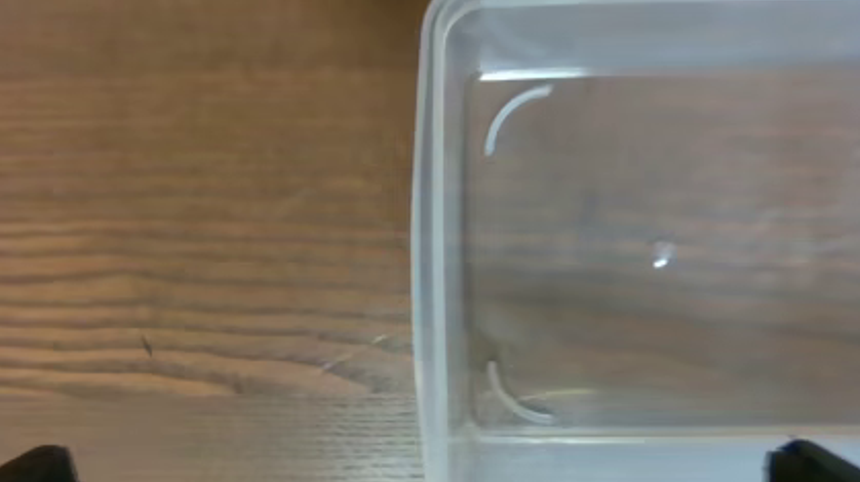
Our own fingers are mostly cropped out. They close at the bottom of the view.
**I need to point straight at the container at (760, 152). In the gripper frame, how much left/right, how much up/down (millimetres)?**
133 millimetres to the right / 20 millimetres down

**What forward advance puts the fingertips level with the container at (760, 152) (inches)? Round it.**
about 8 inches

